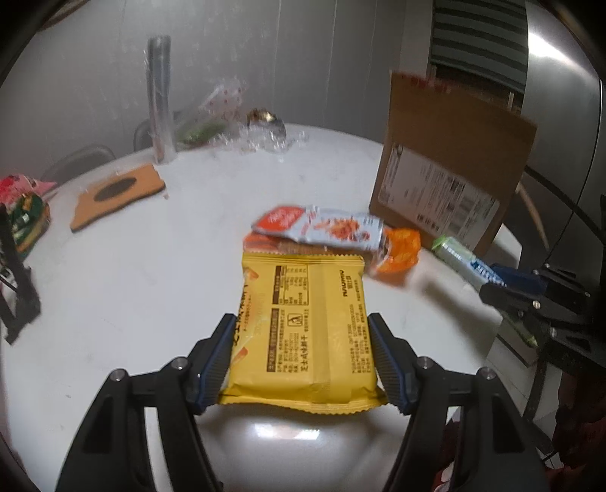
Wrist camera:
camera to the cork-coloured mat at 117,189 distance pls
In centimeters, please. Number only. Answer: 30.4
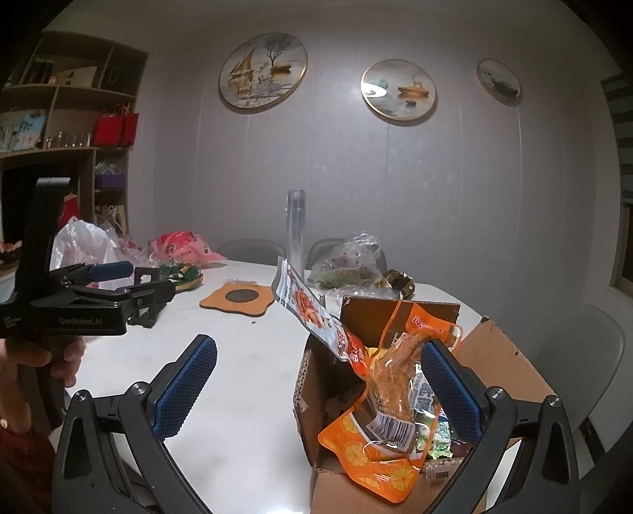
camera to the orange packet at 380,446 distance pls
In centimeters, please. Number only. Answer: 13.3
